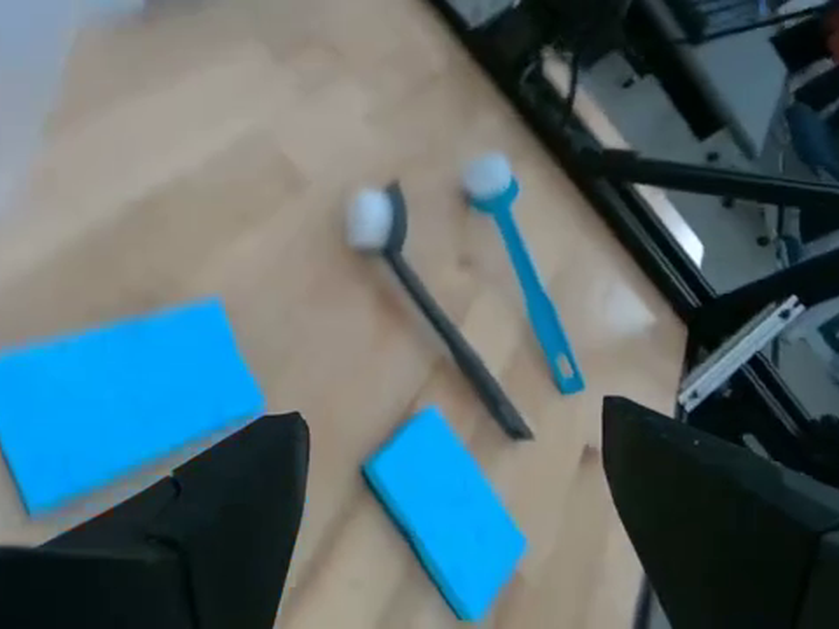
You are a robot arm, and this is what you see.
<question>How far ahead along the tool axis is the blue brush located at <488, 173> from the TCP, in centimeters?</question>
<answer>Approximately 35.3cm</answer>
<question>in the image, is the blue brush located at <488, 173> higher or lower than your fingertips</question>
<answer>Higher</answer>
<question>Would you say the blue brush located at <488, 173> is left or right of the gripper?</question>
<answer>Right</answer>
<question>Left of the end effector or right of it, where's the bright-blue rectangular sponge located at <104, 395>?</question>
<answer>Left</answer>
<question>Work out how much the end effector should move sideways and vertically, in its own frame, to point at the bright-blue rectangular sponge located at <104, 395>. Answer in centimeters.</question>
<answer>Left 13.3cm and down 5.4cm</answer>
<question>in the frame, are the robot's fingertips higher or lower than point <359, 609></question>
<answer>Higher</answer>
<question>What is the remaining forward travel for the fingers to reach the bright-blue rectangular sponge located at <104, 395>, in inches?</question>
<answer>Approximately 4.4in</answer>
